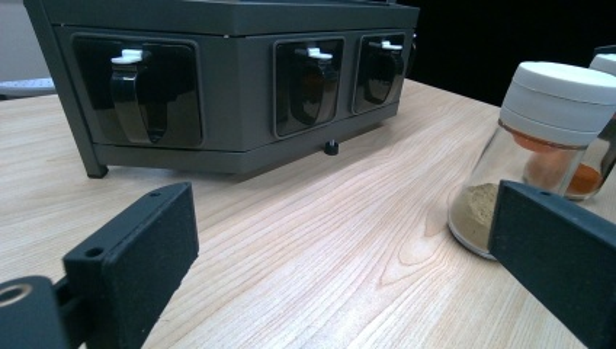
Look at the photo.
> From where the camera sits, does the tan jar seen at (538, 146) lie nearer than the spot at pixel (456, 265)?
Yes
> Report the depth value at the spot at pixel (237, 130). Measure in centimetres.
25.4
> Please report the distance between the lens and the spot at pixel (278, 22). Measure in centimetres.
23.7
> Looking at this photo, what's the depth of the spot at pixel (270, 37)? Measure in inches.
9.3
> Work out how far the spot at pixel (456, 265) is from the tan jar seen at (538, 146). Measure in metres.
0.098
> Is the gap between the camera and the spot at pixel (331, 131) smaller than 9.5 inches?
No
